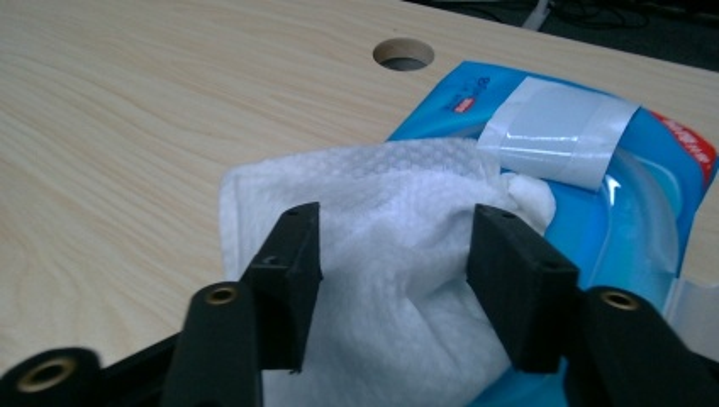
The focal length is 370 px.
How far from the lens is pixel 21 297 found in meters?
0.18

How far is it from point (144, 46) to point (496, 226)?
351 mm

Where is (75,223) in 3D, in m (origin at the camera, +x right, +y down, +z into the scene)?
(-0.160, 0.011, 0.206)

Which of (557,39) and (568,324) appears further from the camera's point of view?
(557,39)

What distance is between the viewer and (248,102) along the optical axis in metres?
0.27

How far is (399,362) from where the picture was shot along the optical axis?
0.297ft

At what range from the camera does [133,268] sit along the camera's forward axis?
18.7 cm

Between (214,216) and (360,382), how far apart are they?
14.2cm

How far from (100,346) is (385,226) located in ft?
0.47

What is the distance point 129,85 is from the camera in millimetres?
285

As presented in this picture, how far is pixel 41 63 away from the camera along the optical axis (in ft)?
1.02

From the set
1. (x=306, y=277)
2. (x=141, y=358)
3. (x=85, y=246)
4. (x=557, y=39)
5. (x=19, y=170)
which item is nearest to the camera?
(x=141, y=358)

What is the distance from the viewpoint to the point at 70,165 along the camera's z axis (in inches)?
9.20

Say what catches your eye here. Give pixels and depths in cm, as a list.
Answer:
- white wipe (373, 255): 10.6 cm

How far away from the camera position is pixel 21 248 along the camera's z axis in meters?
0.20

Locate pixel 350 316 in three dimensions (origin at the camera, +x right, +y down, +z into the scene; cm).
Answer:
(-0.2, 3.0, 9.7)

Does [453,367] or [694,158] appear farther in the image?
[694,158]
